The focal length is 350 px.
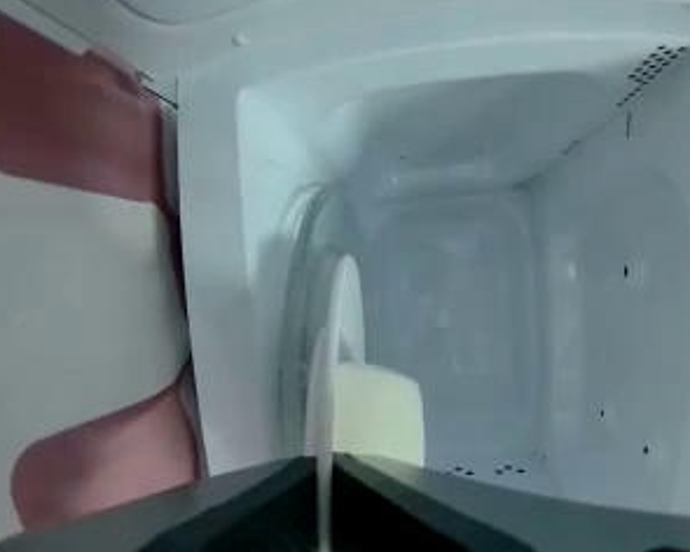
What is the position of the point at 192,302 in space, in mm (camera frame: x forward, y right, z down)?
(124, -56, 10)

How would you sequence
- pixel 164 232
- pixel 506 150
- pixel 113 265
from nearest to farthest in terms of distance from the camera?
pixel 113 265 → pixel 164 232 → pixel 506 150

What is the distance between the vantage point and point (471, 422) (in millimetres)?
353

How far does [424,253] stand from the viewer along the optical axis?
0.36 m

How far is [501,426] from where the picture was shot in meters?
0.34

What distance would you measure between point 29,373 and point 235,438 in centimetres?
7.4

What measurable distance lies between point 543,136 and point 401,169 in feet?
0.40

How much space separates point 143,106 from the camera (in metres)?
0.13

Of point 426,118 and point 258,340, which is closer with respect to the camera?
point 258,340

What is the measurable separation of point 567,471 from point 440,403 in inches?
5.54

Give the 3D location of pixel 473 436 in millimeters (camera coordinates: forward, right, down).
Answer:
(349, 138, 169)

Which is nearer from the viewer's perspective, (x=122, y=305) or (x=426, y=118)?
(x=122, y=305)

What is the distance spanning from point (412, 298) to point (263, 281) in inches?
10.30

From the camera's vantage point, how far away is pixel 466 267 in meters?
0.35

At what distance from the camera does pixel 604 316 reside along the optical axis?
0.744 ft

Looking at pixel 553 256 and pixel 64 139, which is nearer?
pixel 64 139

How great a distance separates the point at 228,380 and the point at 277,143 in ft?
0.34

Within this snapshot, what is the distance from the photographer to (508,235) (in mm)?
342

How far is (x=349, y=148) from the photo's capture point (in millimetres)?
228

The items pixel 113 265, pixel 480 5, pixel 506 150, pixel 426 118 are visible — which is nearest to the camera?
pixel 480 5

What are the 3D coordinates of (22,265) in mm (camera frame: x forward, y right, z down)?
(78, -92, -3)

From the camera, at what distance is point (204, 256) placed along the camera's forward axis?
12.3 centimetres

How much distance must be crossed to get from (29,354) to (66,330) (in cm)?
1.5
